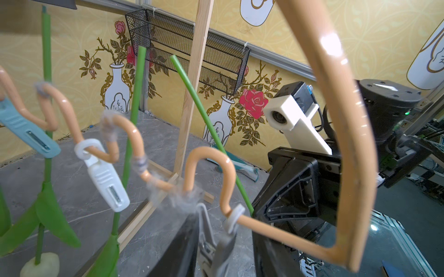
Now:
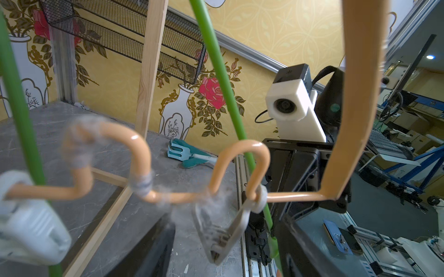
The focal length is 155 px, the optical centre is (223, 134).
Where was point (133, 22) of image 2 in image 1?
[188, 47]
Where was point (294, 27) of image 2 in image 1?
[342, 33]
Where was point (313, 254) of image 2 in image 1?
on the gripper
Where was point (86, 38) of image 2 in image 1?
[156, 62]
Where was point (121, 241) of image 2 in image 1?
[162, 221]
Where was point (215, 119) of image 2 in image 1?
[253, 128]
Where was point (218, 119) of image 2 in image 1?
[256, 129]
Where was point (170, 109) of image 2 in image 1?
[213, 118]
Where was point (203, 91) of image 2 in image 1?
[243, 102]
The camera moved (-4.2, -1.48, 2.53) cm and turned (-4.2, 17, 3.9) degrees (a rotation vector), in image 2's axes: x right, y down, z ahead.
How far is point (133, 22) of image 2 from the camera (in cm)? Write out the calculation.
In image 1: (188, 47)
Lens distortion: small, but non-square pixels can throw off triangulation
Depth ≈ 49.4 cm
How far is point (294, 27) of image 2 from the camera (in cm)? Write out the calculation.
In image 1: (342, 33)
Lens distortion: small, but non-square pixels can throw off triangulation
Depth ≈ 52.0 cm
